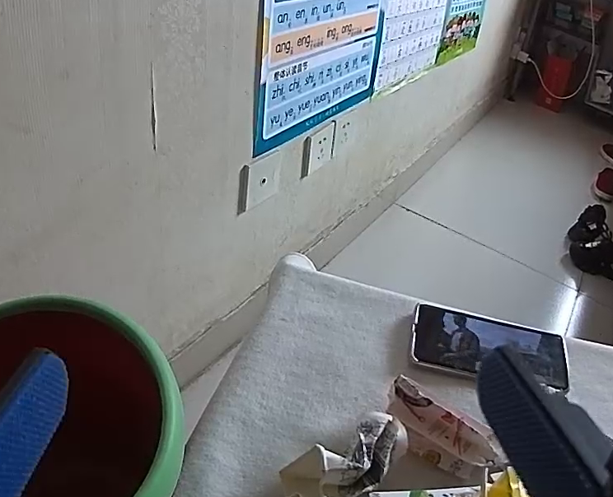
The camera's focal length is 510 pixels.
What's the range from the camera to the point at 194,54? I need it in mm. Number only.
584
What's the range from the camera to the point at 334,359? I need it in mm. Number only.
432
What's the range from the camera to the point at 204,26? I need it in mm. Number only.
572
